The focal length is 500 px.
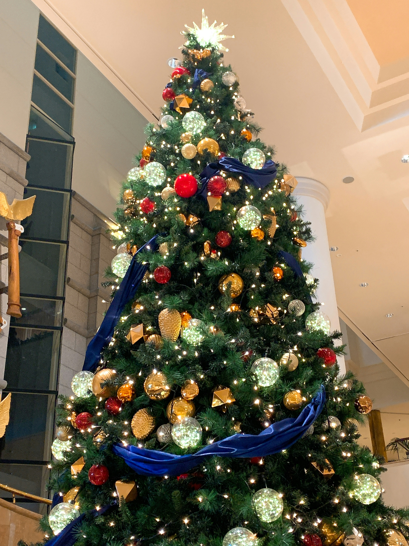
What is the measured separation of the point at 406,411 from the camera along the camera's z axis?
1750 centimetres

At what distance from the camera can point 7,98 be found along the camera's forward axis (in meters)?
6.68

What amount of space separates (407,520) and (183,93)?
248 cm

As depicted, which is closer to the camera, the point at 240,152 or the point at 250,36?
the point at 240,152

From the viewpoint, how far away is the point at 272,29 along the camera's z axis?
4492 millimetres

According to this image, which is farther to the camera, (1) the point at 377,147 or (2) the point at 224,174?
(1) the point at 377,147

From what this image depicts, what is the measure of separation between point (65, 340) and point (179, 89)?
14.9ft

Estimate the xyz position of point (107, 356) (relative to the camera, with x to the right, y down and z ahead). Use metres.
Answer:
(-0.46, 0.40, 2.42)

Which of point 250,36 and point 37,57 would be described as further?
point 37,57

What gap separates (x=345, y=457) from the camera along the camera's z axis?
2.05 metres

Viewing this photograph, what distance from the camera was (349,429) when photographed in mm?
2234

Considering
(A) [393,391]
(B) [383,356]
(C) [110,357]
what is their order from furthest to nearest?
(A) [393,391] → (B) [383,356] → (C) [110,357]

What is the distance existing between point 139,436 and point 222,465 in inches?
15.4

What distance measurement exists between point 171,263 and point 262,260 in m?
0.44

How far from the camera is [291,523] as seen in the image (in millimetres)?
1789

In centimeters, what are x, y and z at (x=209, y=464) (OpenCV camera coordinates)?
(2, 68, 179)

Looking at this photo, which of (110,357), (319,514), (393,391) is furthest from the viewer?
(393,391)

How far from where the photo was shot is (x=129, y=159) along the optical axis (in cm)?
873

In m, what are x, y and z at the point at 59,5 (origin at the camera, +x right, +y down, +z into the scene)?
(-1.29, -2.36, 4.45)

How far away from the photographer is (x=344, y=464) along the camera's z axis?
2062 millimetres

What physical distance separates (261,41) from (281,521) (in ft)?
13.6

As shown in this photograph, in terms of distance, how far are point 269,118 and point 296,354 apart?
3.73m

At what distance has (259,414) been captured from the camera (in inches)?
78.3
